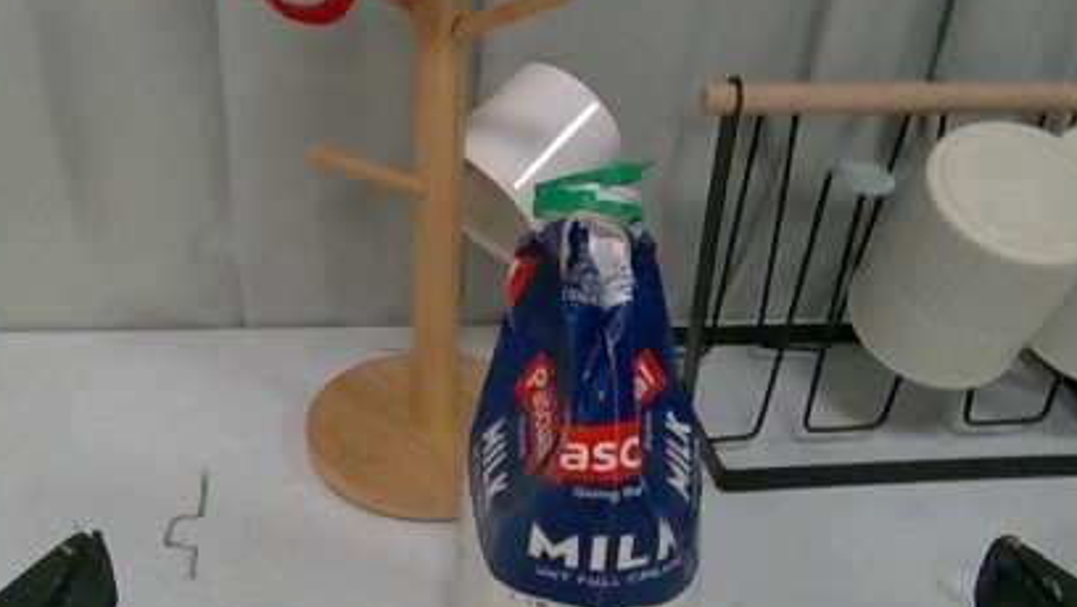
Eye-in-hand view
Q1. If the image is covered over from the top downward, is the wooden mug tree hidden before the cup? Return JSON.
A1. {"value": "no"}

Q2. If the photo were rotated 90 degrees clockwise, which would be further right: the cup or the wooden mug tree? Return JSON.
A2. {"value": "the cup"}

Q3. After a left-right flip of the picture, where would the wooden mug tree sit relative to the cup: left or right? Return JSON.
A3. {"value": "right"}

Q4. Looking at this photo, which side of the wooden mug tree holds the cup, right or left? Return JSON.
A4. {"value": "right"}

